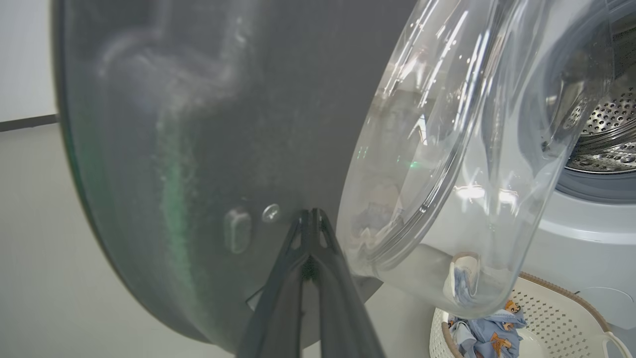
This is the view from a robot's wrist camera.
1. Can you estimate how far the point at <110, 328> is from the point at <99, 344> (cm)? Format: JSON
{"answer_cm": 3.2}
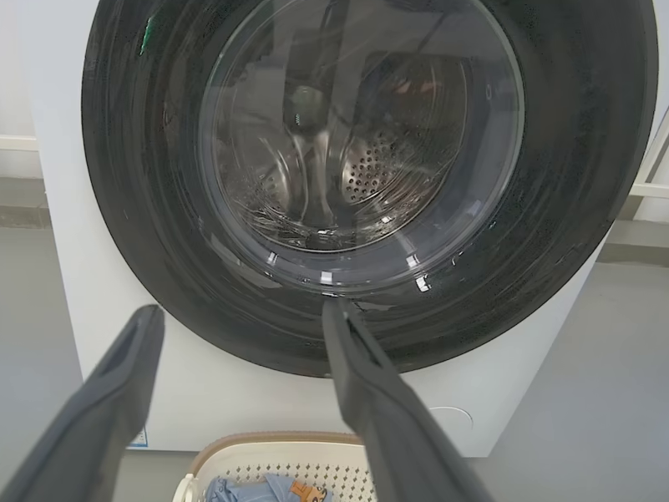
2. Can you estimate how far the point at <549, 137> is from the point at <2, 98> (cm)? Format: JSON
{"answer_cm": 121.8}
